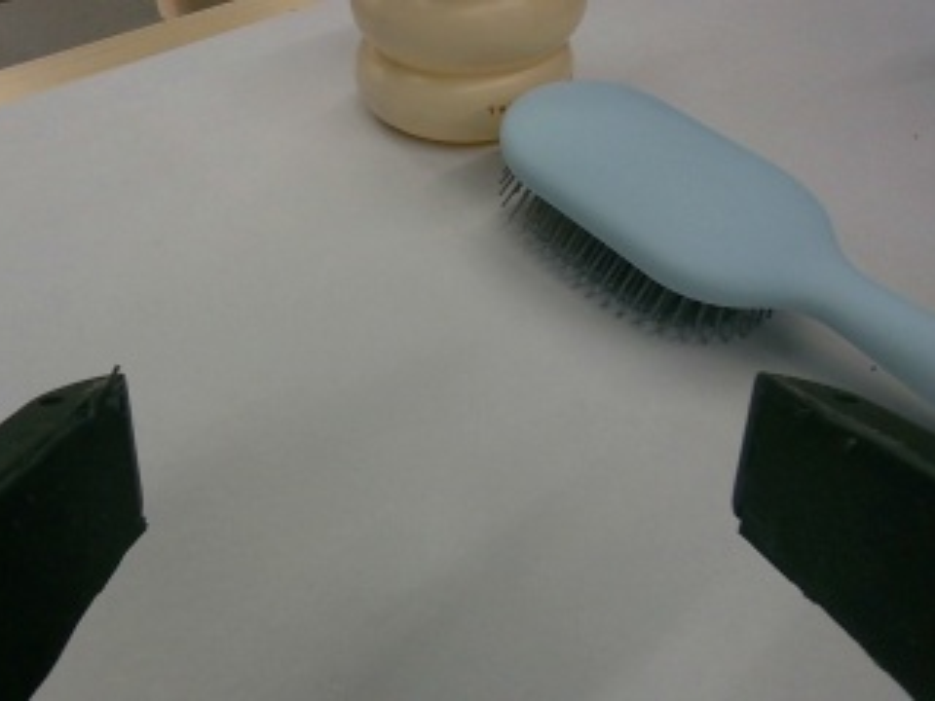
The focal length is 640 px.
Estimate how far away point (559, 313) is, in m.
0.225
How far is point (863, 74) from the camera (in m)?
0.326
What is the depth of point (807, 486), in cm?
7.5
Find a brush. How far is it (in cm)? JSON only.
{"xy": [670, 220], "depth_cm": 20.2}
